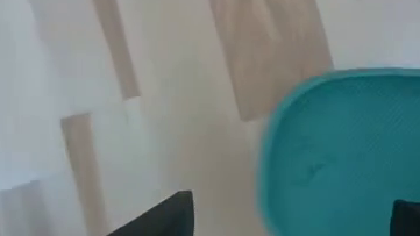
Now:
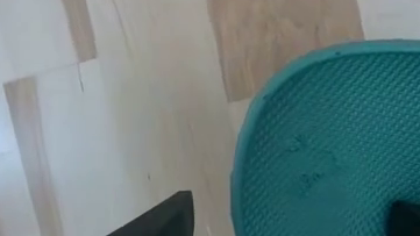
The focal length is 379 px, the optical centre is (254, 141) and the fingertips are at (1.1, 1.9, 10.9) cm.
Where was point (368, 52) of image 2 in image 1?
[348, 77]
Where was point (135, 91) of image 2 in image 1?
[171, 119]
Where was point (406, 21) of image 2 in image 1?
[363, 59]
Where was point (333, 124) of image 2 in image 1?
[327, 129]
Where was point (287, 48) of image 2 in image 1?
[283, 82]
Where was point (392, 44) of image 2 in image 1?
[362, 71]
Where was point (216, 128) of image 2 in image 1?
[235, 142]
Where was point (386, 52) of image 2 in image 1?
[360, 77]
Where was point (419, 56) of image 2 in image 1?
[381, 78]
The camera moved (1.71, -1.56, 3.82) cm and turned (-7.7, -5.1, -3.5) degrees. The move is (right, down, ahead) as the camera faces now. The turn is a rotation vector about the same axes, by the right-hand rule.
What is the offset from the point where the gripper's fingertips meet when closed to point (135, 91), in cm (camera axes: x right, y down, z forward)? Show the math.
In image 1: (171, 119)
Lens distortion: small
Corrected for the turn = (171, 119) rotated by (7.7, 5.1, 3.5) degrees = (208, 64)
Shift in x = 208 - 135 = 73 px
Pixels from centre = 208 - 254 = -46 px
Depth = (focal length * move right - pixels from centre * move ahead) / shift = (379 * 1.71 - (-46) * 3.82) / 73 = (648.09 - (-175.72)) / 73 = 823.81 / 73 = 11.3 cm
Right of the camera = (x - centre x) * depth / focal length = (135 - 254) * 11.3 / 379 = -3.5 cm
Down from the camera = (y - centre y) * depth / focal length = (91 - 141) * 11.3 / 379 = -1.5 cm
From the fingertips = (right, down, depth) - fingertips = (-3.5, -1.5, 11.3) - (1.1, 1.9, 10.9) = (-4.6, -3.4, 0.4) cm
Between the fingers? no
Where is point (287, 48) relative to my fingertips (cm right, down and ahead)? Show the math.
In image 1: (283, 82)
Lens distortion: small
Corrected for the turn = (283, 82) rotated by (7.7, 5.1, 3.5) degrees = (324, 30)
Shift in x = 324 - 287 = 37 px
Pixels from centre = 324 - 254 = 70 px
Depth = (focal length * move right - pixels from centre * move ahead) / shift = (379 * 1.71 - 70 * 3.82) / 37 = (648.09 - 267.4) / 37 = 380.69 / 37 = 10.3 cm
Right of the camera = (x - centre x) * depth / focal length = (287 - 254) * 10.3 / 379 = 0.9 cm
Down from the camera = (y - centre y) * depth / focal length = (48 - 141) * 10.3 / 379 = -2.5 cm
From the fingertips = (right, down, depth) - fingertips = (0.9, -2.5, 10.3) - (1.1, 1.9, 10.9) = (-0.2, -4.4, -0.6) cm
Between the fingers? no
